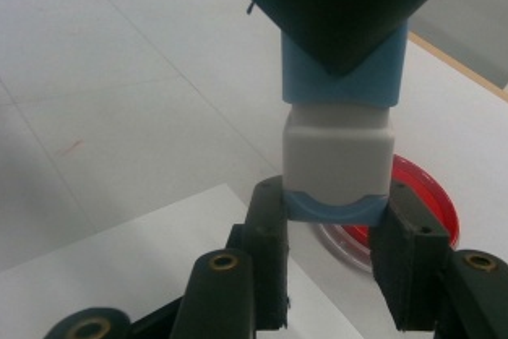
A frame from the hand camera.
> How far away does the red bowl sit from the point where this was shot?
16.6 centimeters
